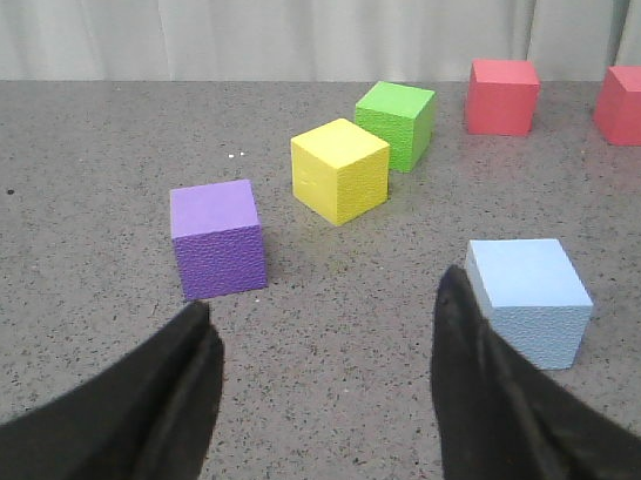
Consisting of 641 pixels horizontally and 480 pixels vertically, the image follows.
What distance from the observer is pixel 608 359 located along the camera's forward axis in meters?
0.375

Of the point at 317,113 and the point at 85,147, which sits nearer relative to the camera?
the point at 85,147

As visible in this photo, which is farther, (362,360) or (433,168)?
(433,168)

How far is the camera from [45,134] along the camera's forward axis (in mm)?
625

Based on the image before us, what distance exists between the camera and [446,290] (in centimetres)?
11.7

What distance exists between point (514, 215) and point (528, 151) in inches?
4.42

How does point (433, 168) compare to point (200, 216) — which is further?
point (433, 168)

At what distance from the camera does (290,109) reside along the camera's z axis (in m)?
0.659

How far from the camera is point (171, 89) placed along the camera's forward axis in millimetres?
706

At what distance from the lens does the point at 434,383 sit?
4.76 inches

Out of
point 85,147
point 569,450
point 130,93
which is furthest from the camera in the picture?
point 130,93

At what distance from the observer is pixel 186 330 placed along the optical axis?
0.101 meters

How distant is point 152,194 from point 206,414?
45.3cm

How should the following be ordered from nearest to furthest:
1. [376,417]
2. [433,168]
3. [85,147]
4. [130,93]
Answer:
[376,417]
[433,168]
[85,147]
[130,93]

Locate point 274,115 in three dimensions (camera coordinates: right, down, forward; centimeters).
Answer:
(-5.3, -14.1, 65.0)

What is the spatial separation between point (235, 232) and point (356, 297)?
0.331 feet

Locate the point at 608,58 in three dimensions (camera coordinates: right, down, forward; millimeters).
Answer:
(350, -221, 686)

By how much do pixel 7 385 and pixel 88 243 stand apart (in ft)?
0.456

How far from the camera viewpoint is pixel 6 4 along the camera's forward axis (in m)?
0.682

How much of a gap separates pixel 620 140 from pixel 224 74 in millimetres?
461

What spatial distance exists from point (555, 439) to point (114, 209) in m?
0.494

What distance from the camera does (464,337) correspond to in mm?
104

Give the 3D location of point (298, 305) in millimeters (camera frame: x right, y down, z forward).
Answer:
(-16, 48, 420)
